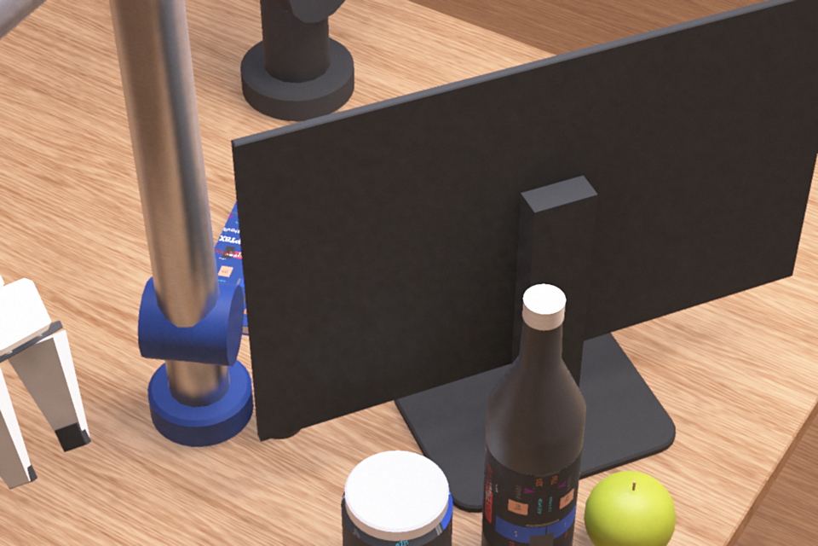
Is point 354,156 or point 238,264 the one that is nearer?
point 354,156

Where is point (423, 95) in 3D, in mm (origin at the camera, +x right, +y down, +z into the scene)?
(10, -130, 1289)

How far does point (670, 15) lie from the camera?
10.944ft

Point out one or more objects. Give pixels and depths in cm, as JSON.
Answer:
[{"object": "jar", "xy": [396, 502], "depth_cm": 138.2}]

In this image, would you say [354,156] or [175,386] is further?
[175,386]

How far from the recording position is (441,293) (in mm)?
1435

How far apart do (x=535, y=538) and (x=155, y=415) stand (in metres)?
0.37

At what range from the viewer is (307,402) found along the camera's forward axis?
57.33 inches

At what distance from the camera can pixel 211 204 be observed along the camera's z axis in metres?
1.81

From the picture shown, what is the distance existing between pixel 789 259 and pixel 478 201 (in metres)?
0.36

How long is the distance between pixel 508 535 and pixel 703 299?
0.31 meters

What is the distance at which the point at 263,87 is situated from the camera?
189.2cm

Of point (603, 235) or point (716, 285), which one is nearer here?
point (603, 235)

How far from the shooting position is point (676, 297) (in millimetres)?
1562

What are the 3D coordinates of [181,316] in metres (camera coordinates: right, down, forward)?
(-0.191, 0.036, 1.479)

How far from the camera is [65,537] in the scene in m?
1.50

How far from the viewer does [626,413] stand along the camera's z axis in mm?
1586

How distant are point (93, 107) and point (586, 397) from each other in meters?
0.67
